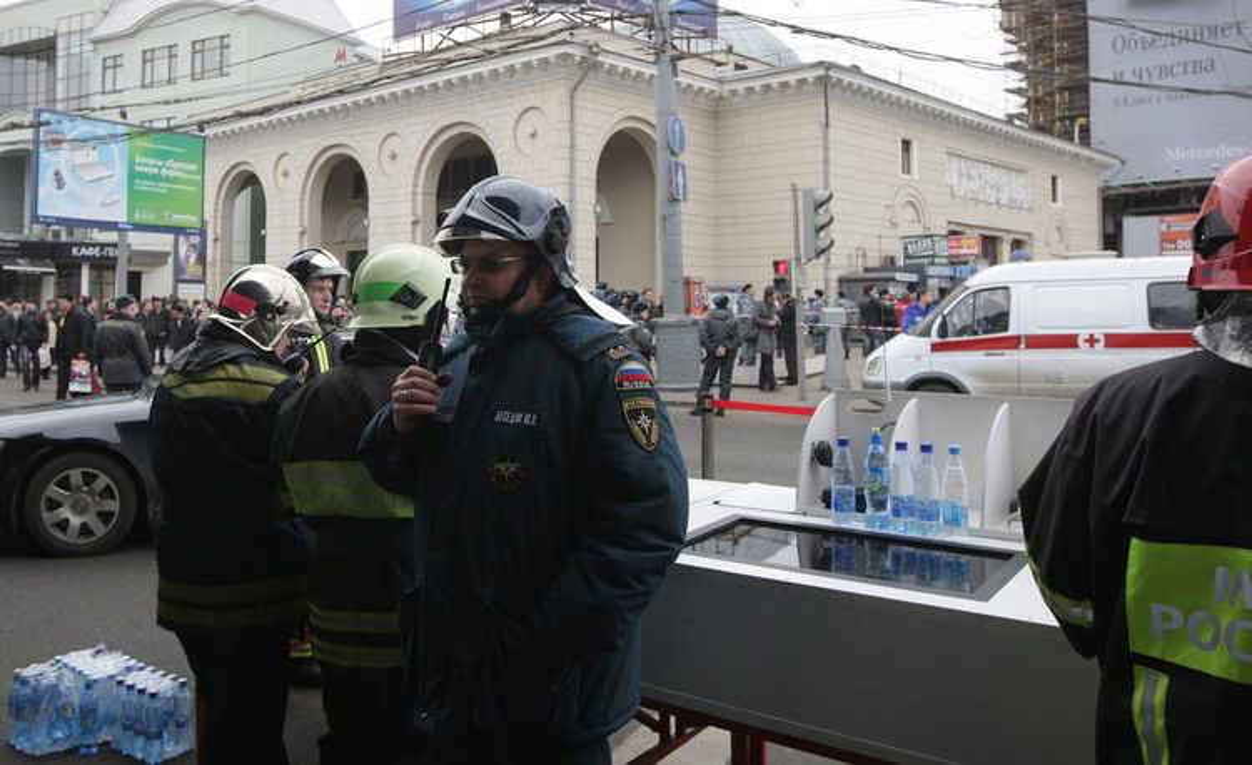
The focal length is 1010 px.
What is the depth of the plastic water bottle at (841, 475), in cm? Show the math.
Edge pixels: (843, 436), (843, 524)
True size: about 33.2 cm
Size in pixels = 524 - 436 = 88 px
Distance from the camera = focal length * true size / size in pixels = 1010 * 33.2 / 88 = 381.0 cm
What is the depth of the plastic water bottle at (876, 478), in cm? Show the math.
Edge pixels: (876, 427), (876, 528)
True size: about 37.4 cm
Size in pixels = 528 - 427 = 101 px
Distance from the camera = focal length * true size / size in pixels = 1010 * 37.4 / 101 = 374.0 cm
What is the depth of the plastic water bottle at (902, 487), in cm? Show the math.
Edge pixels: (903, 440), (902, 532)
True size: about 32.8 cm
Size in pixels = sqrt((903 - 902)^2 + (532 - 440)^2) = 92 px
Distance from the camera = focal length * true size / size in pixels = 1010 * 32.8 / 92 = 360.1 cm
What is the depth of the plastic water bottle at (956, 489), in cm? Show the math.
Edge pixels: (952, 443), (955, 534)
True size: about 32.9 cm
Size in pixels = sqrt((955 - 952)^2 + (534 - 443)^2) = 91 px
Distance from the camera = focal length * true size / size in pixels = 1010 * 32.9 / 91 = 365.2 cm
